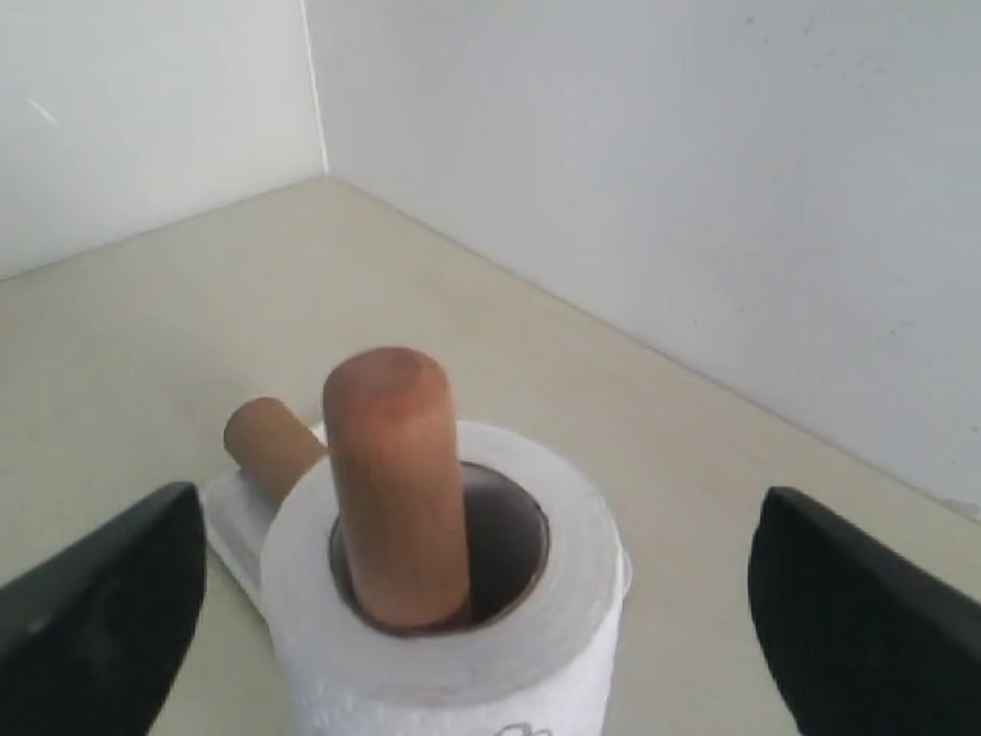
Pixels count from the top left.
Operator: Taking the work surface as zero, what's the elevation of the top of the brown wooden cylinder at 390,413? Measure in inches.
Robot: 12.7 inches
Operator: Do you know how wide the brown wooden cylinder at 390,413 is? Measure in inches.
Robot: 0.9 inches
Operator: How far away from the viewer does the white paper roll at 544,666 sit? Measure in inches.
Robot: 5.6 inches
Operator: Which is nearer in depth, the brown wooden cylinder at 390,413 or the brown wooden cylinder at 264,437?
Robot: the brown wooden cylinder at 390,413
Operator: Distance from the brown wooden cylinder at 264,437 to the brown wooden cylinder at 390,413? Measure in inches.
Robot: 16.9 inches
